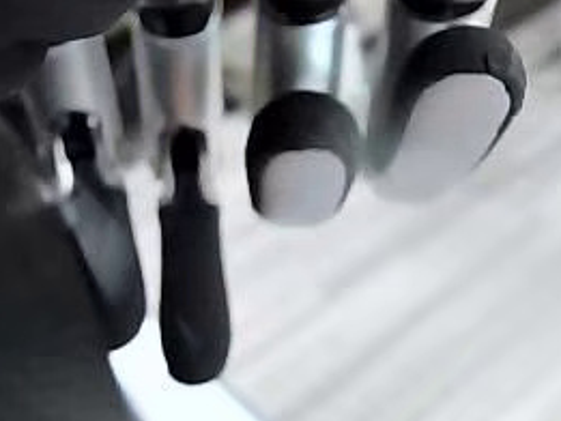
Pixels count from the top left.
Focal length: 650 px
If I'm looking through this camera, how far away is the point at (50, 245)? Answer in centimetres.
Approx. 12.0 cm.
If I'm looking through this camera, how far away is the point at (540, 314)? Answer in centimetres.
Approx. 81.8 cm.
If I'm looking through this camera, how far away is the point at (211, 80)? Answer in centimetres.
Approx. 12.5 cm.
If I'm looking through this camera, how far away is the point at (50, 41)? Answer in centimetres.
Approx. 6.8 cm.
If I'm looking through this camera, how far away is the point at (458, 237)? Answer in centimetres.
Approx. 97.0 cm.
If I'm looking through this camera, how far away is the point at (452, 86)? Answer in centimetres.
Approx. 10.6 cm.
